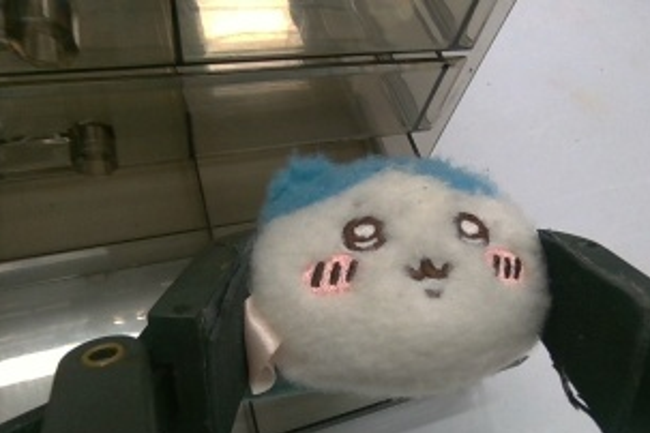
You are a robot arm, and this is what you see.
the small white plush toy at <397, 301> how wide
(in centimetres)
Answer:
5
